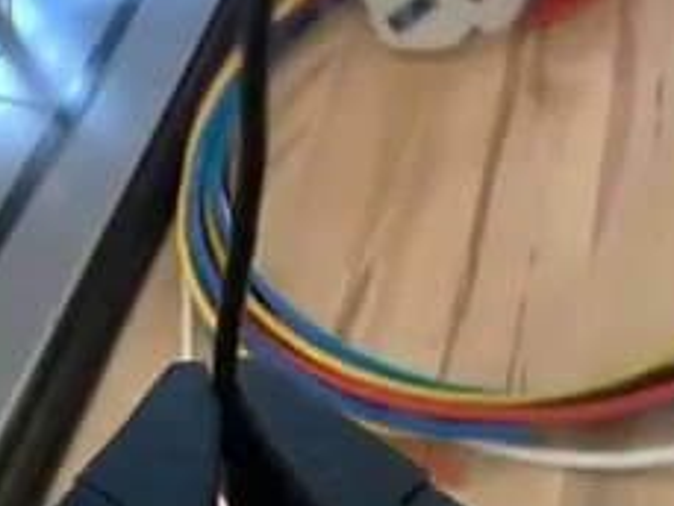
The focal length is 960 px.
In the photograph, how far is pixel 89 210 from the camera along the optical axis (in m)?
1.867

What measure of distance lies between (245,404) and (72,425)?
30.3cm

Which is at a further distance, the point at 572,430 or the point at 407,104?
the point at 407,104

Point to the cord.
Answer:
(231, 316)

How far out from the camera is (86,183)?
76.24 inches

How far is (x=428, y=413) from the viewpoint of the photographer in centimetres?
32.4

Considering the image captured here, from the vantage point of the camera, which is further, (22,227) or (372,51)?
(22,227)

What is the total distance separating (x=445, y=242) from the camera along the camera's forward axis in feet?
1.260

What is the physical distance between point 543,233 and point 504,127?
63 mm

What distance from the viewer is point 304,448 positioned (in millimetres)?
81

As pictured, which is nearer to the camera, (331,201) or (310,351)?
(310,351)

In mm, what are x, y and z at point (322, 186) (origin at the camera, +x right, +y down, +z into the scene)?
(-8, -29, 428)

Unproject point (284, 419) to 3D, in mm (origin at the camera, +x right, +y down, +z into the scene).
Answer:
(-5, 15, 88)

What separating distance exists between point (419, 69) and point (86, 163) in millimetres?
1632

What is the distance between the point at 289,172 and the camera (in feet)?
1.446

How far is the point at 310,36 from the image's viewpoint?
51.0cm

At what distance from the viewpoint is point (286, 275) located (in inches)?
15.64

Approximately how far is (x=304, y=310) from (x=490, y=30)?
163mm
